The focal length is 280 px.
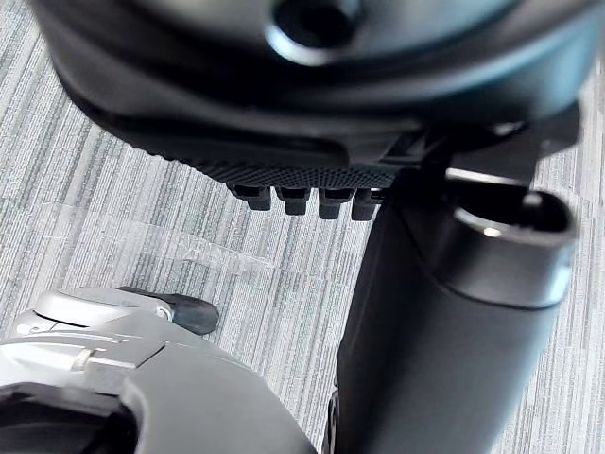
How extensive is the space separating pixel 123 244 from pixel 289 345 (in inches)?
16.06

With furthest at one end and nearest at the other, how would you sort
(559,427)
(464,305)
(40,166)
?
1. (559,427)
2. (40,166)
3. (464,305)

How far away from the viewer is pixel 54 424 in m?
0.086

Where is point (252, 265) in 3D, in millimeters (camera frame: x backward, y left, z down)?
(-630, 139, 56)

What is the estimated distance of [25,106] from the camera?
529mm

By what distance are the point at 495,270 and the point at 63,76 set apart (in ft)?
0.260

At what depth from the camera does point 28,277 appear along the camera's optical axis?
515 millimetres

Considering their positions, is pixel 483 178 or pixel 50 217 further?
pixel 50 217

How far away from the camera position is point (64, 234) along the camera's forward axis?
536 millimetres

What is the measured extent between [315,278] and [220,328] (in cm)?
23.6

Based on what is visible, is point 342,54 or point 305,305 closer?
point 342,54

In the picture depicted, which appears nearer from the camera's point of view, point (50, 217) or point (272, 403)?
point (272, 403)

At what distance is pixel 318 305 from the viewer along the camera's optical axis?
0.671 meters

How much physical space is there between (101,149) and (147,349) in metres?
0.613

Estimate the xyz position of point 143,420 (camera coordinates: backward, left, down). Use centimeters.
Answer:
(-5.9, 3.6, 3.8)

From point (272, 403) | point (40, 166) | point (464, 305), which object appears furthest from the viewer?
point (40, 166)

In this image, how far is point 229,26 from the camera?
43 mm

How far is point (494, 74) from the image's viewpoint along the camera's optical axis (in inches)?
1.73

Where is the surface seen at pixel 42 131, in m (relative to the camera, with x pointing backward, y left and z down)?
(-0.535, 0.526, -0.208)

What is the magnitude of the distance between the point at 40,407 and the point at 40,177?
25.37 inches

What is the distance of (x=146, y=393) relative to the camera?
61 millimetres

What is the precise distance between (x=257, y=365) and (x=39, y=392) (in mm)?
578

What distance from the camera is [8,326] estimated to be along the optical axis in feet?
1.645
